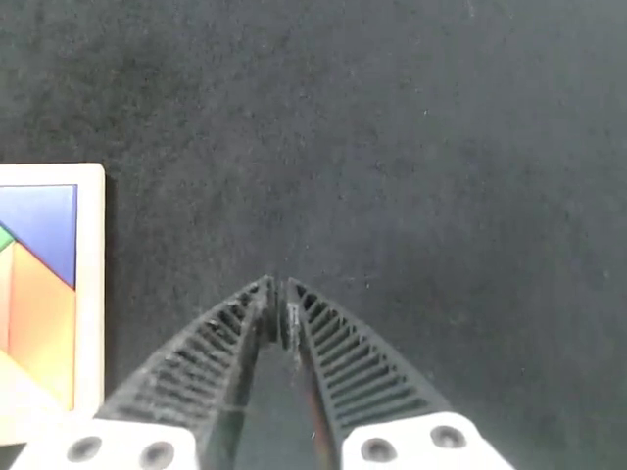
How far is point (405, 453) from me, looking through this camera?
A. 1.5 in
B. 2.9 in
B.
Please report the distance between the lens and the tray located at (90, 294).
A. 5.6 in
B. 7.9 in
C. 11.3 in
B.
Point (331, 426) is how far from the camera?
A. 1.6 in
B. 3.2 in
B.
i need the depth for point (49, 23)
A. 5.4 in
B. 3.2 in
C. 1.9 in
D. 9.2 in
D.
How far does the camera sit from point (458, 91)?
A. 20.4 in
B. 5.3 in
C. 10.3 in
C.
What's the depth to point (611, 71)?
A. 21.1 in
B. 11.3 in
B.
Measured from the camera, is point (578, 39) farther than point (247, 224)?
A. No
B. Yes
B.
